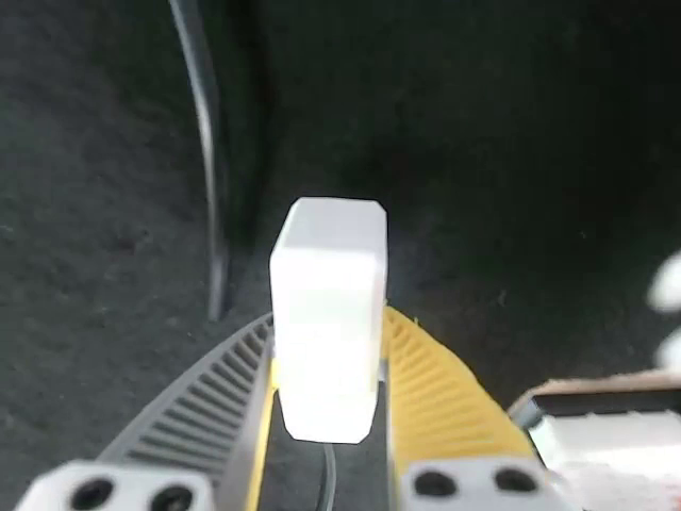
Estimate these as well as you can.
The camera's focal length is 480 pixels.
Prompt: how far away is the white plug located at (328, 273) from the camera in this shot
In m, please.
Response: 0.091m or so.

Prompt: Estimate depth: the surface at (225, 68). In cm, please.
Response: Roughly 11.0cm from the viewpoint.

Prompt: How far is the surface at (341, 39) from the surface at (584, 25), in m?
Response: The distance is about 0.056m.

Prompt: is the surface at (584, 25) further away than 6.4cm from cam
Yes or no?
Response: Yes

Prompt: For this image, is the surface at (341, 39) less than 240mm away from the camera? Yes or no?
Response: Yes

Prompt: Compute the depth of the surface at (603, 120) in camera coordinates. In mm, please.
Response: The surface at (603, 120) sits about 122mm away.

